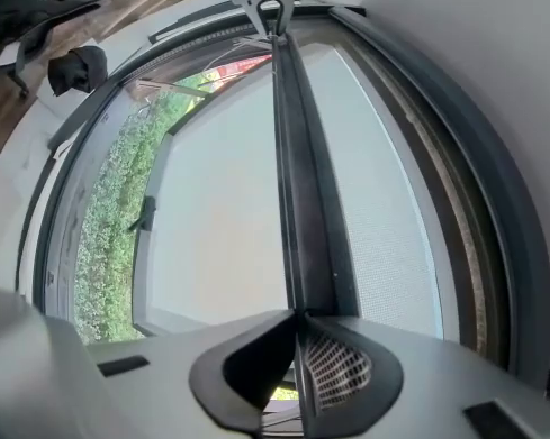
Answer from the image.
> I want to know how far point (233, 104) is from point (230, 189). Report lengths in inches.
Around 13.6in, point to point.
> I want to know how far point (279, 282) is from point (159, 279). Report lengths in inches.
Around 16.5in, point to point.
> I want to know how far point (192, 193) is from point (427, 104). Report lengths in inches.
Around 21.1in, point to point.
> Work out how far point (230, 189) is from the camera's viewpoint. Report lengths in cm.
39.7cm.
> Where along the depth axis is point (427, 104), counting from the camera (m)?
About 0.119m from the camera.
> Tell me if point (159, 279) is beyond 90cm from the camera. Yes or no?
no
